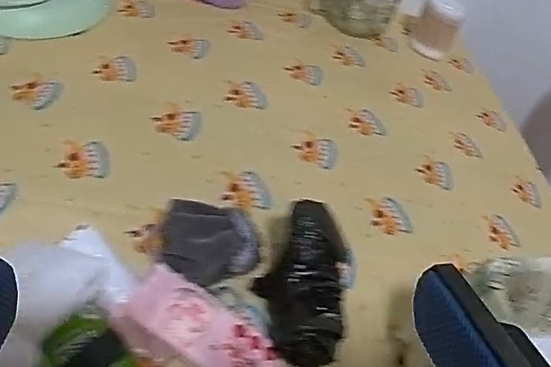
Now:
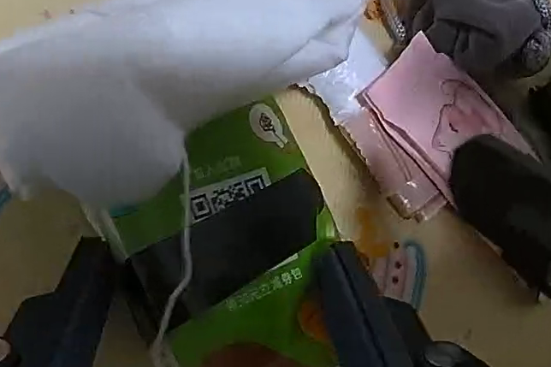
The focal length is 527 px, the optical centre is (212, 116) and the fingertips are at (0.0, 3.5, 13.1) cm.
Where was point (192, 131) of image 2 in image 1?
[39, 342]
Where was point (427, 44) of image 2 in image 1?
[165, 267]
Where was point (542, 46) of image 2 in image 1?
[244, 257]
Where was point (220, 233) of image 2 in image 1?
out of view
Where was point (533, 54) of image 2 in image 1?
[238, 263]
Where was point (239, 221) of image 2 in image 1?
[73, 365]
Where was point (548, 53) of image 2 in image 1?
[253, 258]
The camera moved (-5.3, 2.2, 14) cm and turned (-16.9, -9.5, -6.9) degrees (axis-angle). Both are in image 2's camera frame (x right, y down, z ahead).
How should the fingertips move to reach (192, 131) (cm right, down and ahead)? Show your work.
Same point in image 1: (39, 342)
Lens distortion: too large to triangulate
Estimated depth ≈ 12.0 cm
Right of the camera = (x - centre x) · depth / focal length = (192 - 212) · 12.0 / 527 = -0.5 cm
Down from the camera = (y - centre y) · depth / focal length = (131 - 116) · 12.0 / 527 = 0.3 cm
Offset = (right, down, depth) - fingertips = (-0.5, 0.3, 12.0) - (0.0, 3.5, 13.1) = (-0.5, -3.2, -1.1) cm
If I closed now, would that point be between the fingertips? no
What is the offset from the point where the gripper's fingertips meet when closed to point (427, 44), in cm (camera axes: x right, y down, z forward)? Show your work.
Same point in image 1: (165, 267)
Lens distortion: too large to triangulate
Estimated depth ≈ 16.4 cm
Right of the camera ≈ 7.2 cm
Down from the camera ≈ -2.4 cm
Offset = (right, down, depth) - fingertips = (7.2, -2.4, 16.4) - (0.0, 3.5, 13.1) = (7.2, -5.9, 3.3) cm
If I closed now, would that point be between the fingertips? no
